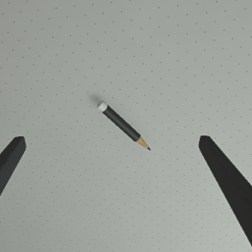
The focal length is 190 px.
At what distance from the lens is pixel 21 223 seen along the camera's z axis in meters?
0.33

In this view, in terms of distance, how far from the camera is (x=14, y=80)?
203mm

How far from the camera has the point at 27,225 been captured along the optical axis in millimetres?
330

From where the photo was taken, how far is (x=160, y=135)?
0.24m

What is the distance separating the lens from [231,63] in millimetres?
195
